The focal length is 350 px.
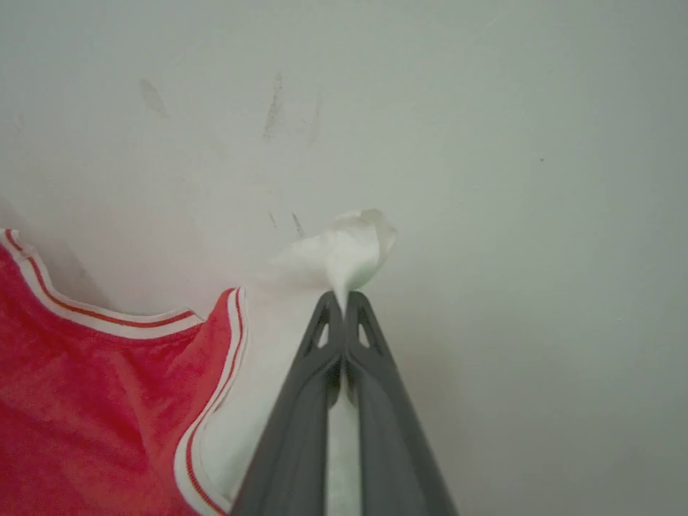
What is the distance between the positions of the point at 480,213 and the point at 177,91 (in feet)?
0.491

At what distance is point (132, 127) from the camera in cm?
17.8

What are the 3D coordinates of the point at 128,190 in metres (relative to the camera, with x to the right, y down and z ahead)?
(-0.122, -0.038, 0.199)

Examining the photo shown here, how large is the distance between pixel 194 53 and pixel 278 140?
5.1cm

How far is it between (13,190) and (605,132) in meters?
0.328

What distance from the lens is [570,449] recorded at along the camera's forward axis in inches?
8.37

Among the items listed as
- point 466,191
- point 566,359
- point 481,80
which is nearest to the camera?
point 481,80

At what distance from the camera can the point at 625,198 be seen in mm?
137

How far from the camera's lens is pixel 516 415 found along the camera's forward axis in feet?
0.687

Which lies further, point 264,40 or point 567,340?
point 567,340

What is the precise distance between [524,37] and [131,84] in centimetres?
17.2

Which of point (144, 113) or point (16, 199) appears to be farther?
point (16, 199)

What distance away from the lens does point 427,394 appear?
220 millimetres

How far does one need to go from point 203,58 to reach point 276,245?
0.305 ft

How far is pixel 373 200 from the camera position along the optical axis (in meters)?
0.165

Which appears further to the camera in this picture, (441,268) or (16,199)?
(16,199)

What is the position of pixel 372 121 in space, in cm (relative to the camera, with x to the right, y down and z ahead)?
(1.2, -5.7, 14.8)

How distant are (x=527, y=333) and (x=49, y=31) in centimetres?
28.0

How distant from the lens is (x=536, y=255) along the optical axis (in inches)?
6.23

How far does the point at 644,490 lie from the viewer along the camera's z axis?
215 mm

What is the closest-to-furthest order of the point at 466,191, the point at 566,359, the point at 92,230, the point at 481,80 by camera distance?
the point at 481,80 < the point at 466,191 < the point at 566,359 < the point at 92,230

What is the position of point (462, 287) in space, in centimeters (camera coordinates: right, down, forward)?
(5.9, 1.5, 17.6)

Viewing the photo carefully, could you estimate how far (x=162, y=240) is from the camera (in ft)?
0.695
